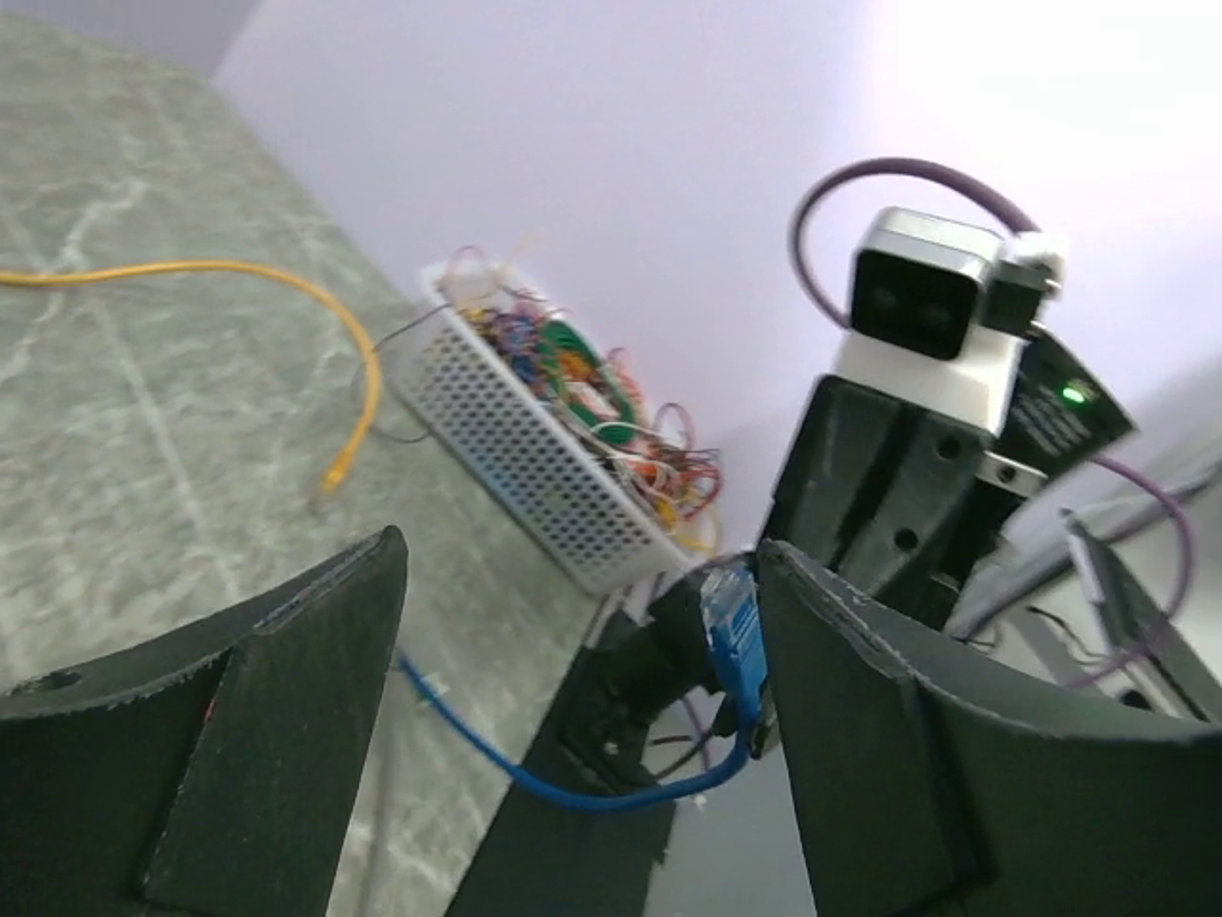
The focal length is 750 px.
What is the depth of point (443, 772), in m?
0.42
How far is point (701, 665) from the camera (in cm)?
53.5
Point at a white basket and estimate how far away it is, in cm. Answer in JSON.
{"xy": [455, 381], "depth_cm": 62.5}
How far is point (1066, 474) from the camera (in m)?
0.29
